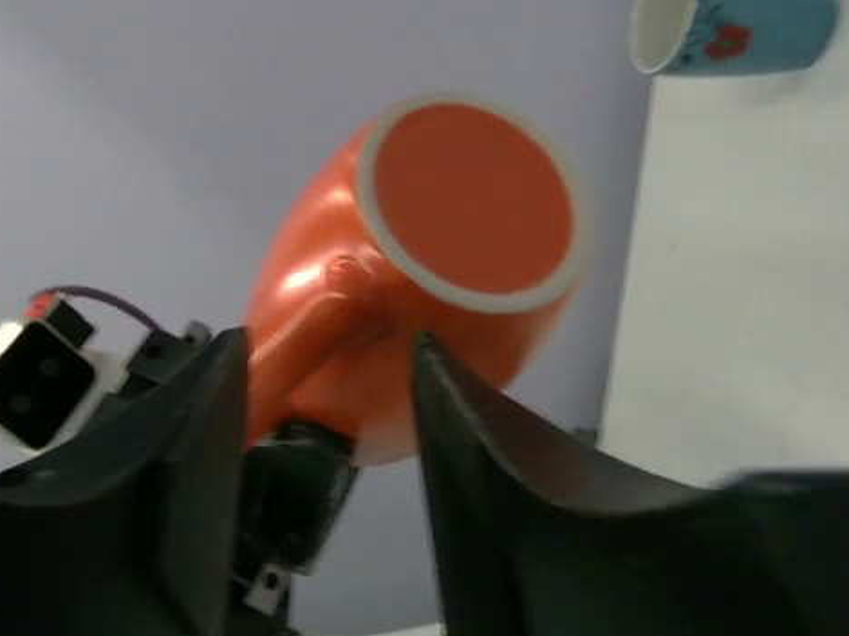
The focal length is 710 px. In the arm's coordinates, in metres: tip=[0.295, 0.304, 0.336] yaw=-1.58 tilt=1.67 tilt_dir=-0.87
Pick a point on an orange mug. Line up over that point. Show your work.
Orange mug: pixel (441, 224)
Spot straight below the gripper: (356, 329)
Error right in the picture ≈ 0.024 m
Error up in the picture ≈ 0.002 m
Picture right, in the arm's axes = (cos(yaw), sin(yaw)) = (cos(-1.58), sin(-1.58)) = (-0.009, -1.000)
Picture up, in the arm's axes = (-sin(yaw), cos(yaw)) = (1.000, -0.009)
Move = error right · picture right + error up · picture up = 0.024 · (-0.009, -1.000) + 0.002 · (1.000, -0.009) = (0.002, -0.024) m
Target = tip + move = (0.295, 0.304) + (0.002, -0.024) = (0.297, 0.280) m
Distance to move = √(0.002² + (-0.024)²) = 0.024 m
Lined up before moving (within 0.02 m)? 0.024 ≥ 0.02, so no
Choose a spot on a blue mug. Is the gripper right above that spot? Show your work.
Blue mug: pixel (714, 13)
Spot straight below the gripper: (356, 329)
Error right in the picture ≈ 0.180 m
Error up in the picture ≈ 0.282 m
Picture right, in the arm's axes = (cos(yaw), sin(yaw)) = (cos(-1.58), sin(-1.58)) = (-0.009, -1.000)
Picture up, in the arm's axes = (-sin(yaw), cos(yaw)) = (1.000, -0.009)
Move = error right · picture right + error up · picture up = 0.180 · (-0.009, -1.000) + 0.282 · (1.000, -0.009) = (0.280, -0.183) m
Target = tip + move = (0.295, 0.304) + (0.280, -0.183) = (0.575, 0.121) m
Distance to move = √(0.280² + (-0.183)²) = 0.334 m
Lined up (within 0.02 m)? 0.334 ≥ 0.02, so no
